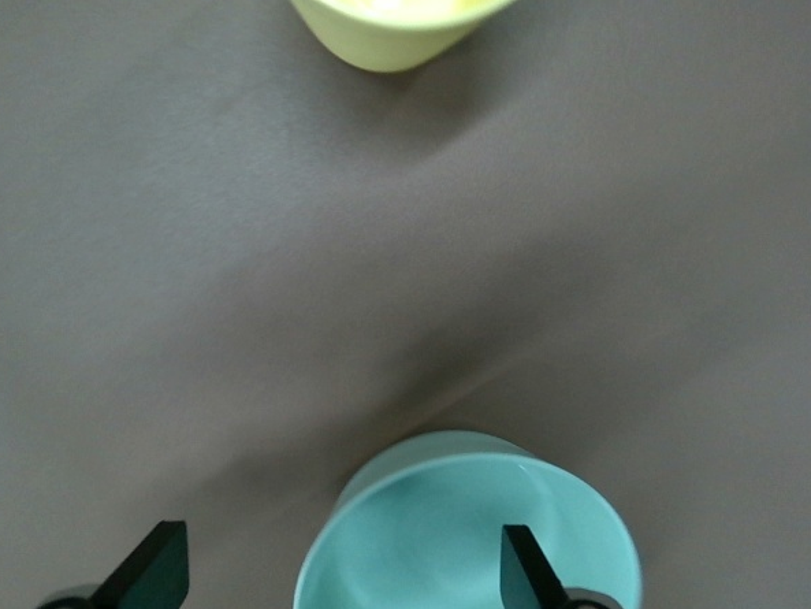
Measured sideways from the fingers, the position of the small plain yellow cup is one centimetre right.
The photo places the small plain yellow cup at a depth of eleven centimetres.
